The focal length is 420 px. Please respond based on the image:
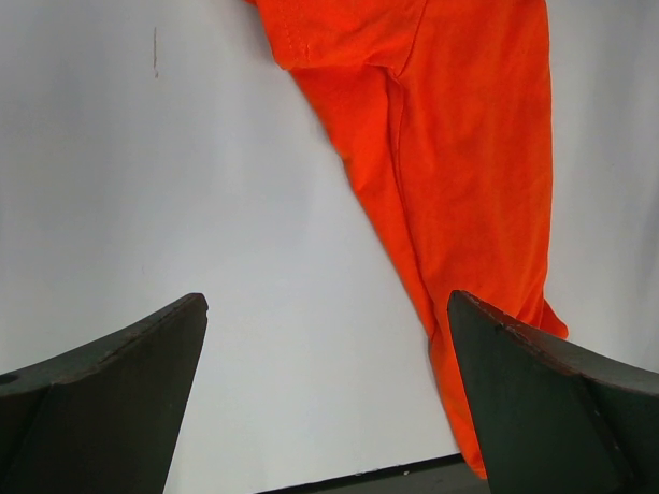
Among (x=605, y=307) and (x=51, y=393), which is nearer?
(x=51, y=393)

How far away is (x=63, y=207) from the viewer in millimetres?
230

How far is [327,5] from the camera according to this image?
22.5 cm

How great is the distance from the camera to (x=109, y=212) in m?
0.239

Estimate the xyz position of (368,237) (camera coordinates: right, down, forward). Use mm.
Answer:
(27, -7, 303)

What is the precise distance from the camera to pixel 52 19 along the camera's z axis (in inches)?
8.16

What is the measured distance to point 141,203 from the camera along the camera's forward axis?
24.4 cm

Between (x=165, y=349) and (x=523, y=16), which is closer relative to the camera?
(x=165, y=349)

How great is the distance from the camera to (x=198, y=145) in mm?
246

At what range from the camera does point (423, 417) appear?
0.371m

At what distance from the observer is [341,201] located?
11.36 inches

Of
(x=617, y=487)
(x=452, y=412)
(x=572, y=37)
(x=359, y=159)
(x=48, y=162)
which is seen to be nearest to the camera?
(x=617, y=487)

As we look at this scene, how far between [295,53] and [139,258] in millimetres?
151

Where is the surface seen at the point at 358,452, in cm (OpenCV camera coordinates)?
(2.4, 17.6, 35.5)

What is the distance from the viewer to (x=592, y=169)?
365mm

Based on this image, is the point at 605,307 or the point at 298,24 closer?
the point at 298,24

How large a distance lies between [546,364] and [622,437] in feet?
0.072

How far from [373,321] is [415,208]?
3.67 inches

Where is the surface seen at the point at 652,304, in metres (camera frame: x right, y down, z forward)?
(0.351, 0.062, 0.449)

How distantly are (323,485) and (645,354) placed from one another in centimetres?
39.3

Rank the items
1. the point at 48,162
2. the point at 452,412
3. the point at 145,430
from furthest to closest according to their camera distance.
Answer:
the point at 452,412 > the point at 48,162 > the point at 145,430

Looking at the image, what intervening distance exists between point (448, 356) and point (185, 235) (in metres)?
0.228

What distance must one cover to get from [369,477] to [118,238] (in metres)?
0.290
